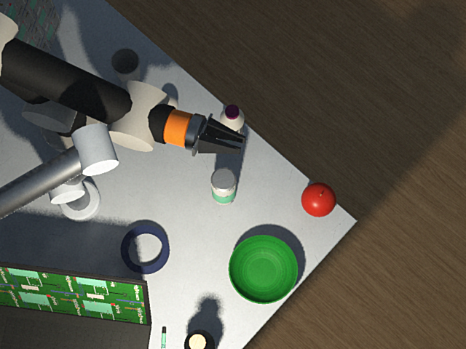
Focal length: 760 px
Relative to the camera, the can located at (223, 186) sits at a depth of 1.57 meters.
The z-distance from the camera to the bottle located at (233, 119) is 1.62 meters.
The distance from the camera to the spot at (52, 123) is 1.55 meters.
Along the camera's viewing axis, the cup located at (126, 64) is 1.76 meters out.
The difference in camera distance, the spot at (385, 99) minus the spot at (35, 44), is 1.08 meters.
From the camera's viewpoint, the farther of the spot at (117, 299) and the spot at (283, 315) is the spot at (283, 315).
